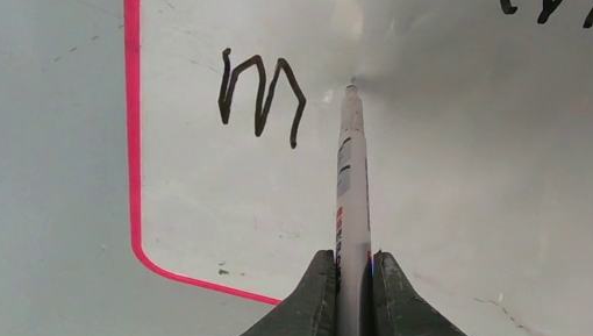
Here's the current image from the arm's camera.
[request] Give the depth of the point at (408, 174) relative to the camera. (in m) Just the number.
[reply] 0.224
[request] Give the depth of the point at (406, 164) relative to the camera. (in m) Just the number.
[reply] 0.221
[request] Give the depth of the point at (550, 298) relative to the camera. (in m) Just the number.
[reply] 0.261
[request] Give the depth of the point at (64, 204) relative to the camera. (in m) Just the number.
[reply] 0.334
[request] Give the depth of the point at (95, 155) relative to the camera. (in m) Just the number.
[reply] 0.338
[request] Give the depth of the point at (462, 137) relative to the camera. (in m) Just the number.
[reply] 0.206
